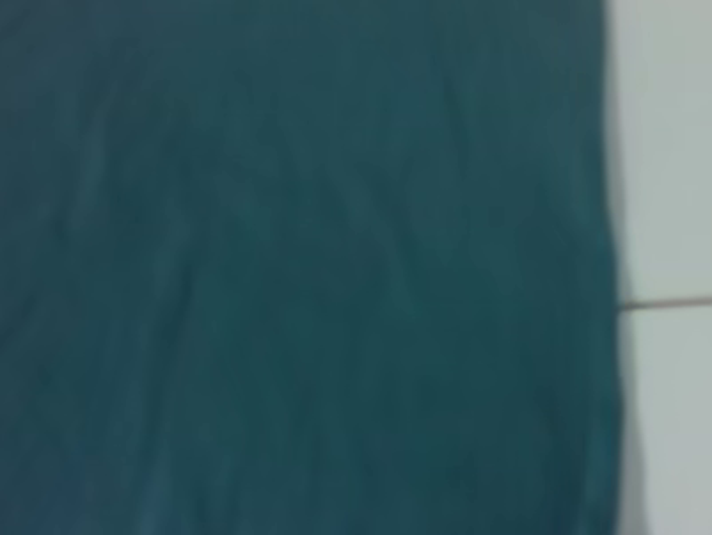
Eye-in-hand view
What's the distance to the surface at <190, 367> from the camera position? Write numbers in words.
thirty-nine centimetres
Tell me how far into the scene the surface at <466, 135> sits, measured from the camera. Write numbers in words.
forty-two centimetres
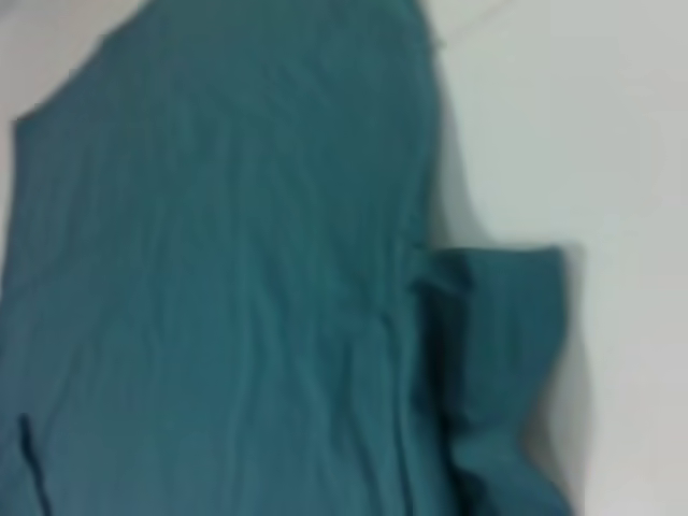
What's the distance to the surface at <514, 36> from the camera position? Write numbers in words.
thirty-five centimetres
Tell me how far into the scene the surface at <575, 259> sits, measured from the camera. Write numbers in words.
twenty-nine centimetres
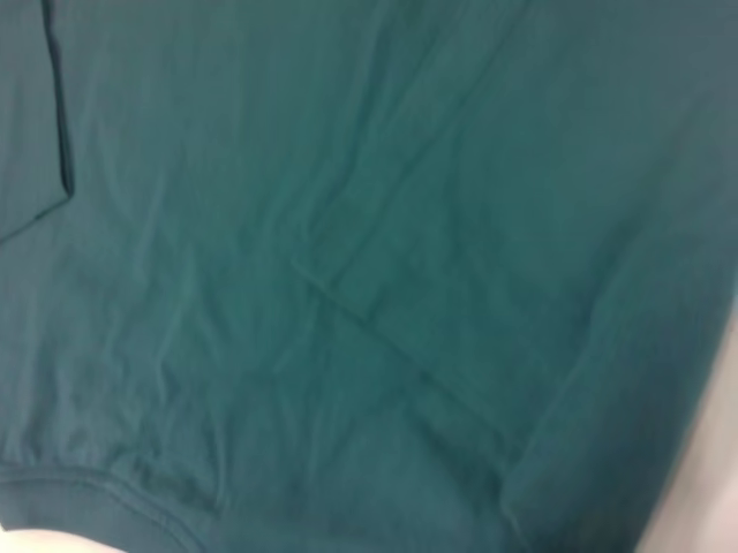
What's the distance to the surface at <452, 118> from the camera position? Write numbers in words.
twenty-five centimetres
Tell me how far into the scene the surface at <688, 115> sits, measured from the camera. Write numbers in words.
twenty-one centimetres
